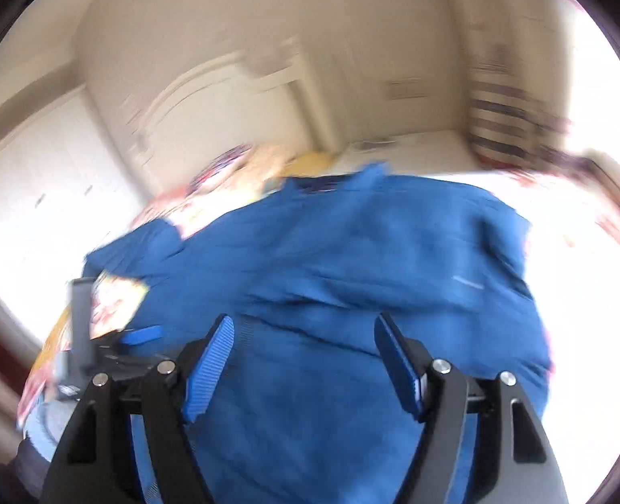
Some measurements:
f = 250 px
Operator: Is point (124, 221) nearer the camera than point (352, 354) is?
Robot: No
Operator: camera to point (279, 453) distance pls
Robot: 12.8 centimeters
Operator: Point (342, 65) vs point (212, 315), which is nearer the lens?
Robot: Point (212, 315)
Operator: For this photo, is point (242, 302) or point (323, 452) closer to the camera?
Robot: Point (323, 452)
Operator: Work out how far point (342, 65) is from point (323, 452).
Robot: 117.1 centimeters
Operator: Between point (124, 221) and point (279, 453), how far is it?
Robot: 247.1 centimeters
